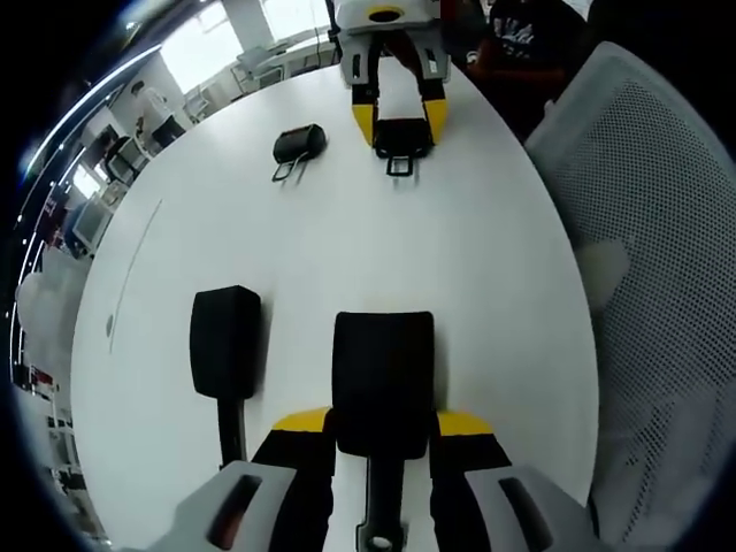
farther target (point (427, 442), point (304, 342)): point (304, 342)
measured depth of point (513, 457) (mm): 101
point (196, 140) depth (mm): 362
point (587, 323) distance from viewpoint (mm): 119
